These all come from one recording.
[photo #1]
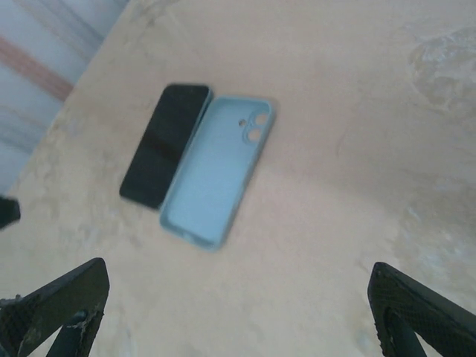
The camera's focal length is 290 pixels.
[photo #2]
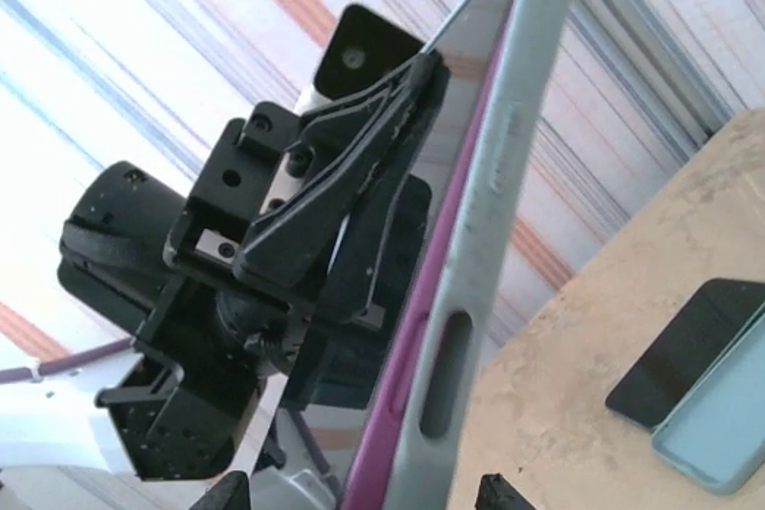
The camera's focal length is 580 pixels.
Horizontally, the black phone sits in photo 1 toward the left.
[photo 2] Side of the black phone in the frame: right.
